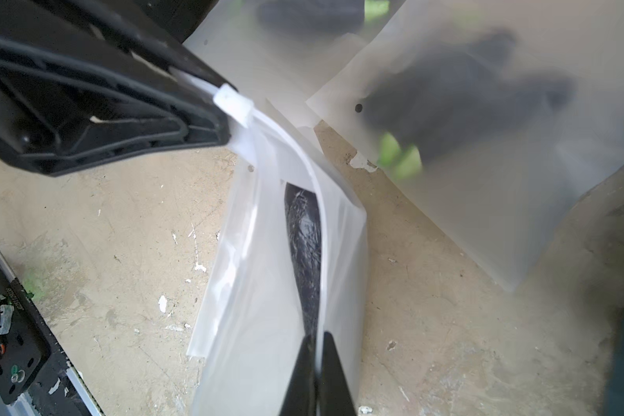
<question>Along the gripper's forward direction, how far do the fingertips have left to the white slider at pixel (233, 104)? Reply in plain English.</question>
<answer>Close to 3.4 cm.</answer>
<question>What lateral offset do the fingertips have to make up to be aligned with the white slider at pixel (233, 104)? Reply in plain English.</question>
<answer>Should be 2.9 cm to the left.</answer>
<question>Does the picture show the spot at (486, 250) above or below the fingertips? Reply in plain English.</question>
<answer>The spot at (486, 250) appears above the fingertips in the picture.</answer>
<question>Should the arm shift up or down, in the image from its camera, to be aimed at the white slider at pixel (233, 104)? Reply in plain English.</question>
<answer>Head up to aim at the white slider at pixel (233, 104).</answer>
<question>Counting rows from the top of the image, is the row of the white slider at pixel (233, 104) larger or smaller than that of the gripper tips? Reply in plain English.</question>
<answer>The row number is smaller for the white slider at pixel (233, 104).</answer>
